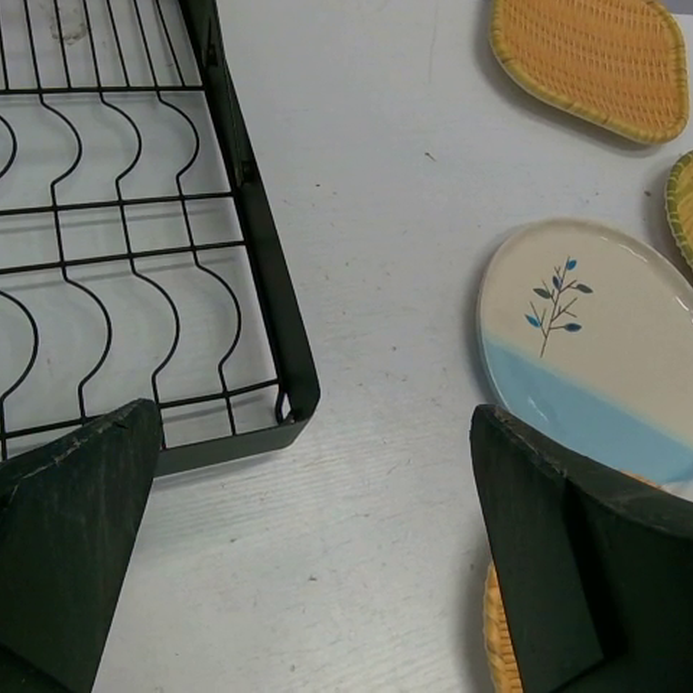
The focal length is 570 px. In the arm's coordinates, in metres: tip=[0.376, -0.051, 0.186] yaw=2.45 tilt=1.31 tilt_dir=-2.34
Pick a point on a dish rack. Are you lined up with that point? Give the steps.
Dish rack: at (85, 260)
Where the gripper would land, going straight down: (231, 508)
Offset right in the picture ≈ -0.093 m
Offset up in the picture ≈ 0.128 m
Picture right, in the arm's axes = (cos(yaw), sin(yaw)) = (cos(2.45), sin(2.45)) = (-0.770, 0.638)
Picture up, in the arm's axes = (-sin(yaw), cos(yaw)) = (-0.638, -0.770)
Move = offset right * picture right + offset up * picture up = -0.093 * (-0.770, 0.638) + 0.128 * (-0.638, -0.770) = (-0.010, -0.158) m
Goal = tip + move = (0.376, -0.051) + (-0.010, -0.158) = (0.366, -0.209) m
Length of the move = sqrt((-0.010)^2 + (-0.158)^2) = 0.158 m
Lined up (within 0.02 m)? 0.158 >= 0.02, so no
